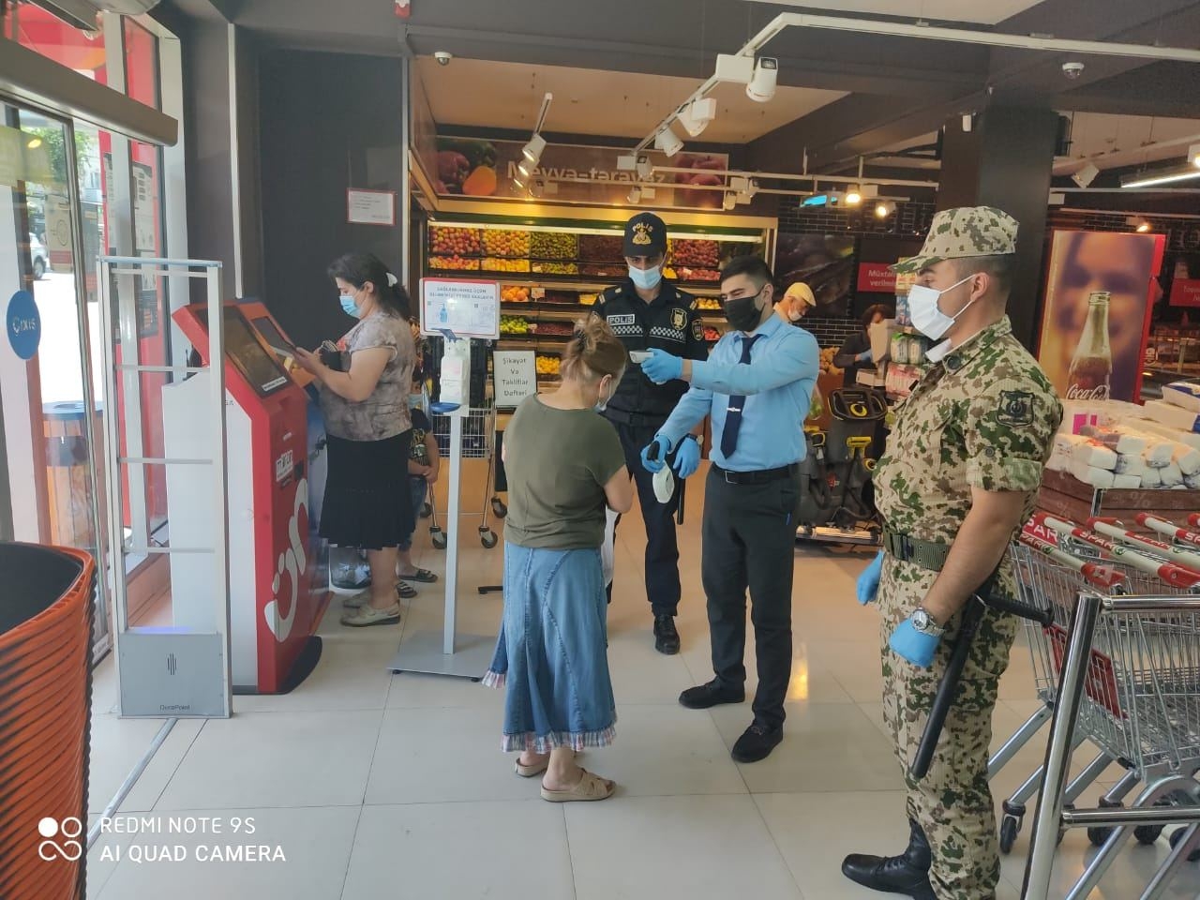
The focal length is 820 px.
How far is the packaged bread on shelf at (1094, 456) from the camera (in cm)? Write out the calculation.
Opposite edges: (1072, 448), (1116, 464)
Real span ≈ 21.9 cm
Apparent span = √((1116 - 1072)² + (464 - 448)²) = 47 px
Distance from the camera = focal length · real span / apparent span = 820 · 21.9 / 47 = 382.1 cm
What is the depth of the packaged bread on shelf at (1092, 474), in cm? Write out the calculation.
Opposite edges: (1069, 470), (1113, 482)
Real span ≈ 21.5 cm
Apparent span = √((1113 - 1069)² + (482 - 470)²) = 46 px
Distance from the camera = focal length · real span / apparent span = 820 · 21.5 / 46 = 383.3 cm
